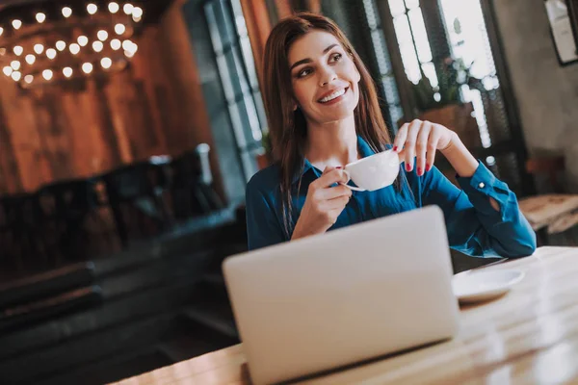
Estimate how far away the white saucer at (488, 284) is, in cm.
109.6
